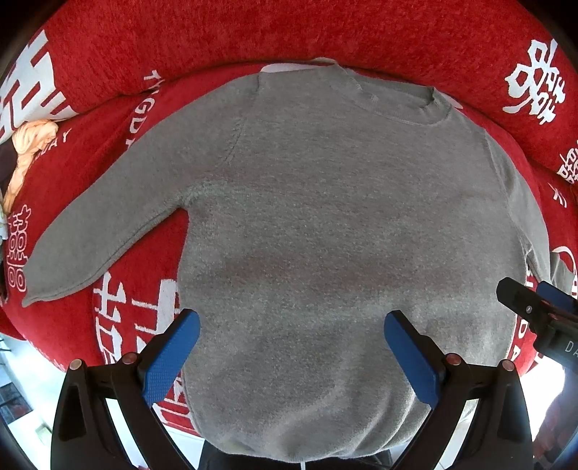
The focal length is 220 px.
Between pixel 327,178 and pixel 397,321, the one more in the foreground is pixel 397,321.
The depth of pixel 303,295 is 15.4 cm.
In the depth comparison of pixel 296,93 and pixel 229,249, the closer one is pixel 229,249.
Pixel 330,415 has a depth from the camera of 14.7 cm.
